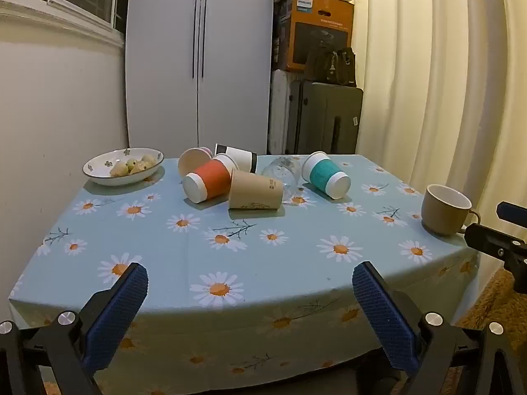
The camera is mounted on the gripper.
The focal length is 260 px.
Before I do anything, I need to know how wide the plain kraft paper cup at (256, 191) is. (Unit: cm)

5.9 centimetres.

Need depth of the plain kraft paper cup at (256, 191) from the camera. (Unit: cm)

42.4 centimetres.

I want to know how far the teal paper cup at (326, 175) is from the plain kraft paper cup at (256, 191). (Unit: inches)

6.3 inches.

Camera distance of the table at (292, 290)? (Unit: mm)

285 millimetres.

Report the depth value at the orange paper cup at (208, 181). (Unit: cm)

44.7 centimetres.

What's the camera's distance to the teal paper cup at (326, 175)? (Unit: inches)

19.4 inches.

